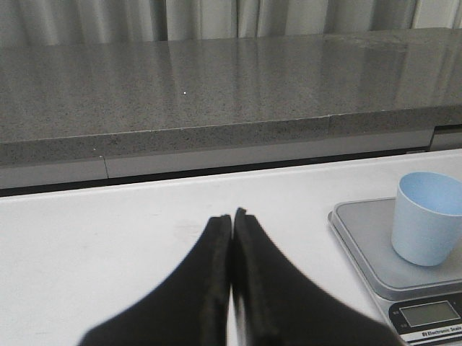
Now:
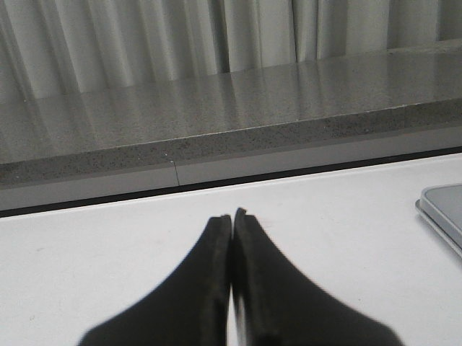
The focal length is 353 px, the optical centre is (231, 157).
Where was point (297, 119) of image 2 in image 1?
[232, 121]
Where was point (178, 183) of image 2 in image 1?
[107, 176]
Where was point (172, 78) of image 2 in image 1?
[104, 39]
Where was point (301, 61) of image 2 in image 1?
[241, 37]
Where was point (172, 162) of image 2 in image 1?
[100, 157]
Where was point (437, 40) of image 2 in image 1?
[369, 28]
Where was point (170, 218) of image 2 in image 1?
[97, 218]
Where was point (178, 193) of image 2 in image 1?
[106, 187]
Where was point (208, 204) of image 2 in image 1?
[139, 201]
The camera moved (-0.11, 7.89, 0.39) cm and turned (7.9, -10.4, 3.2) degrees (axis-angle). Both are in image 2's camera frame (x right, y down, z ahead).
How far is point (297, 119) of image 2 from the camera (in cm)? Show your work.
Same point in image 1: (232, 121)
Lens distortion: small
Corrected for the turn = (232, 121) rotated by (-7.9, 10.4, -3.2) degrees = (296, 168)
Shift in y = 168 - 119 = 49 px
Pixels from centre = 168 - 157 = 11 px
Depth = (focal length * move down - pixels from centre * move ahead) / shift = (353 * 7.89 - 11 * 0.39) / 49 = (2785.17 - 4.29) / 49 = 2780.88 / 49 = 56.8 cm
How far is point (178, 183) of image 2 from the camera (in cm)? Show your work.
Same point in image 1: (107, 176)
Lens distortion: small
Corrected for the turn = (107, 176) rotated by (-7.9, 10.4, -3.2) degrees = (176, 229)
Shift in y = 229 - 183 = 46 px
Pixels from centre = 229 - 157 = 72 px
Depth = (focal length * move down - pixels from centre * move ahead) / shift = (353 * 7.89 - 72 * 0.39) / 46 = (2785.17 - 28.08) / 46 = 2757.09 / 46 = 59.9 cm
